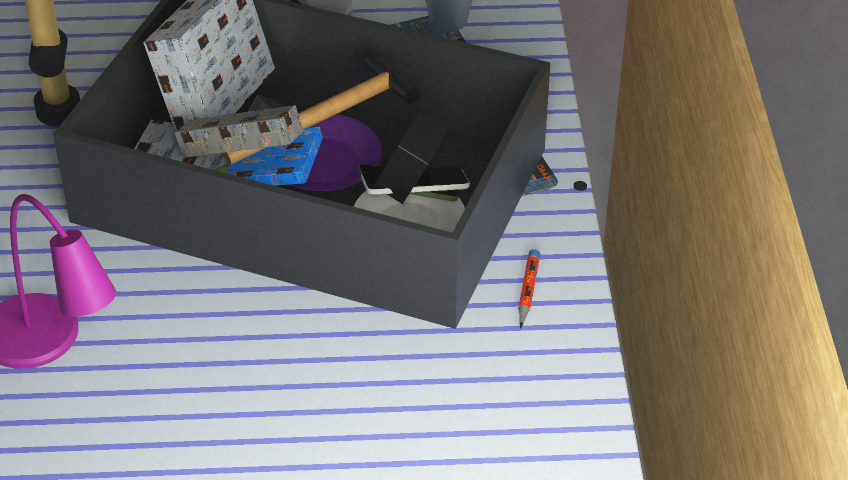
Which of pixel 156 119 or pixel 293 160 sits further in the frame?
pixel 156 119

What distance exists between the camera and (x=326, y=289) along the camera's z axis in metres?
2.491

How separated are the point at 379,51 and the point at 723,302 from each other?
2.106ft

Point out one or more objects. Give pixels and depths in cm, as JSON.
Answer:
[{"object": "box", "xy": [209, 58], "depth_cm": 258.5}]

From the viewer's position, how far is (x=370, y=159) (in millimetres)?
2674

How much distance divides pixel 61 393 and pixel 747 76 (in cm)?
104.2

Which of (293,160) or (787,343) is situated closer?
(787,343)

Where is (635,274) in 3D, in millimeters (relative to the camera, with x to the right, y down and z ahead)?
(417, 68, 3507)

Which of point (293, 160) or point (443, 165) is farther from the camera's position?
point (443, 165)

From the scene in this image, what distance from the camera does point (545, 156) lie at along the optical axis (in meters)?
2.707

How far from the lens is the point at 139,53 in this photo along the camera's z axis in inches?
104.45

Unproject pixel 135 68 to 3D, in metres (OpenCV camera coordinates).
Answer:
(-0.430, -0.256, 2.653)

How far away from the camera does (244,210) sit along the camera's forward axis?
96.15 inches

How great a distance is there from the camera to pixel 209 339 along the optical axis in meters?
2.432

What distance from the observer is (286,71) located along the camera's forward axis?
2787 mm

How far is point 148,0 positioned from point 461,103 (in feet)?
2.052

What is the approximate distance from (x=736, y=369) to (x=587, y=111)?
67.97 inches

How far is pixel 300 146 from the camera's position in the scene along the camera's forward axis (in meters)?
2.512
